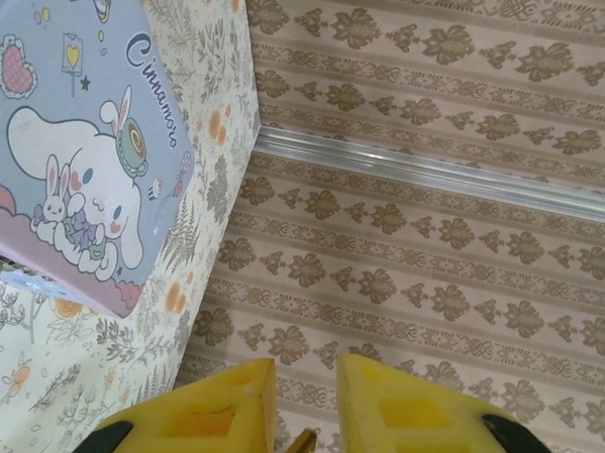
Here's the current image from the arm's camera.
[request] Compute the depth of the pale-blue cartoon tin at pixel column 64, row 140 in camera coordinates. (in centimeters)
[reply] 15.8 centimeters.
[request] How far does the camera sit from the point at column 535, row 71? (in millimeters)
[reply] 570 millimeters.
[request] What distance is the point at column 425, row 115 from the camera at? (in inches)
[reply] 27.4 inches.
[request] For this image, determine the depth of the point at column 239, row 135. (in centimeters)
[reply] 67.0 centimeters.
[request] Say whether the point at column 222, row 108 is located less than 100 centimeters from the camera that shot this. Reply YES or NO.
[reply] YES.
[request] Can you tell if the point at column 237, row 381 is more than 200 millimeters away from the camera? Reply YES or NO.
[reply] NO.
